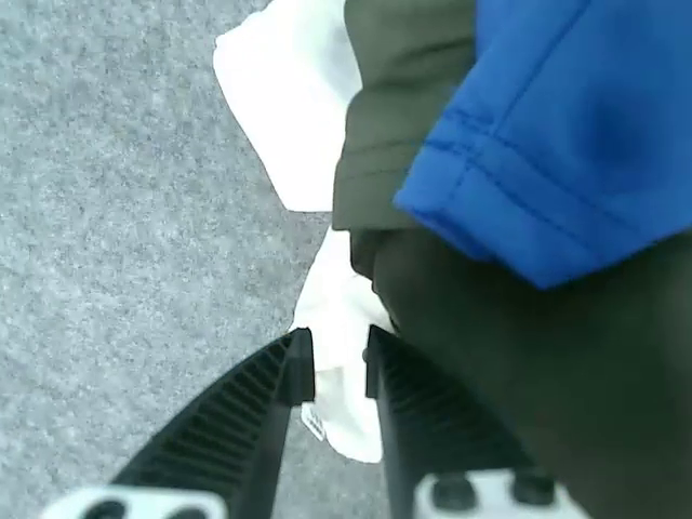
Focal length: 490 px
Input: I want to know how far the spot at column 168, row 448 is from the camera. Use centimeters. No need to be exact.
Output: Approximately 9 cm
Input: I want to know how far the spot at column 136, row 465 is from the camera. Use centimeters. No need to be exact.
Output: Approximately 8 cm
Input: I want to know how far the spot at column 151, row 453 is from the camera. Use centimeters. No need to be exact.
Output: Approximately 9 cm
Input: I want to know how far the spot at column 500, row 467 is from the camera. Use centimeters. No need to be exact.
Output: Approximately 8 cm
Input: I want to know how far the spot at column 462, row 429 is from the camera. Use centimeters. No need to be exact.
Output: Approximately 9 cm
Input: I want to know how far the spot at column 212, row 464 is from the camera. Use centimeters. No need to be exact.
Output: Approximately 8 cm
